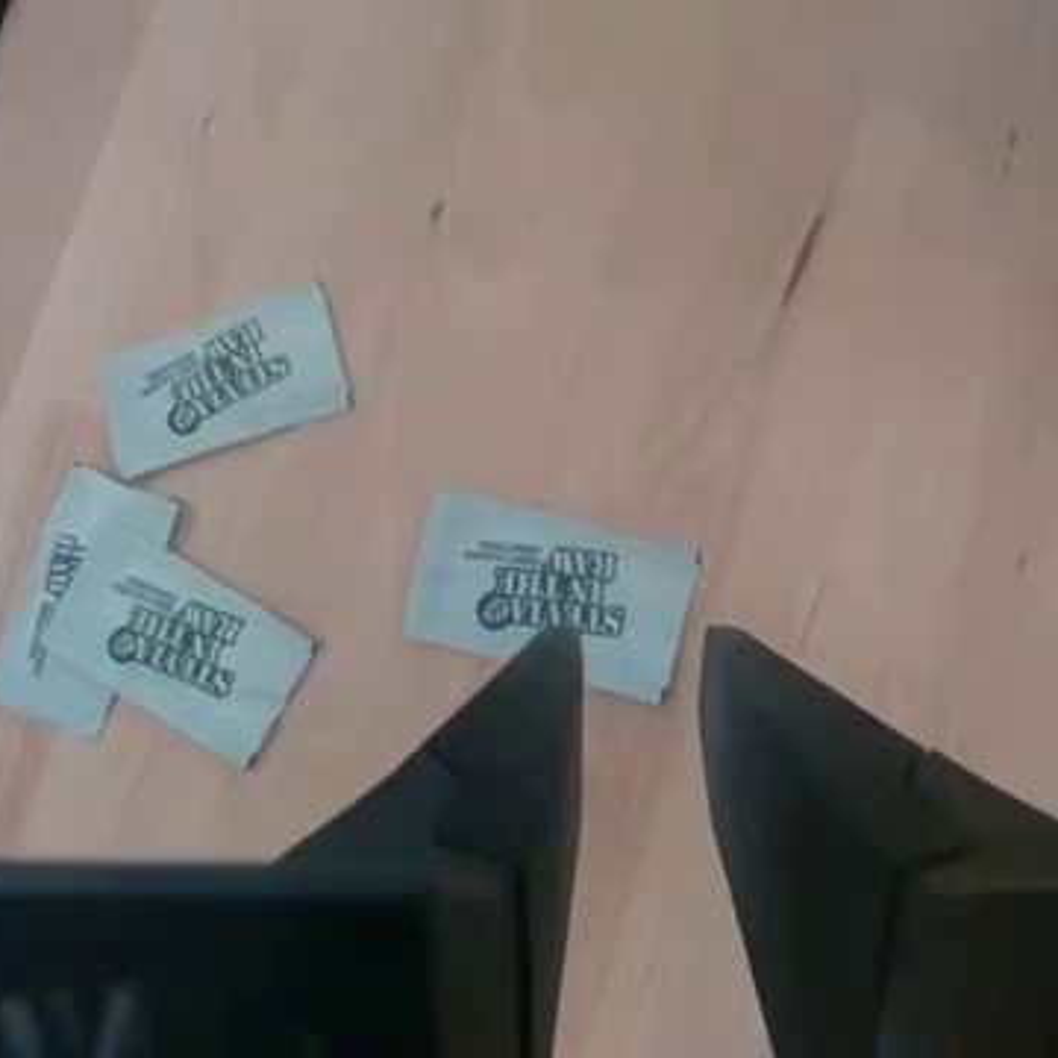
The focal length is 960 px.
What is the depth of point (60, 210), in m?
0.254
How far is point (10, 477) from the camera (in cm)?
24.4
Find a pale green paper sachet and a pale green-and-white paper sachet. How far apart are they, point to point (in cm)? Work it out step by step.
Pale green paper sachet: at (163, 630), depth ≈ 22.8 cm
Pale green-and-white paper sachet: at (521, 571), depth ≈ 21.8 cm
Difference across the image ≈ 8.7 cm
Depth difference = 22.8 - 21.8 = 1.0 cm
Distance = sqrt(difference across the image^2 + depth difference^2) = sqrt(8.7^2 + 1.0^2) = 8.8 cm
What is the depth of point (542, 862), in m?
0.071
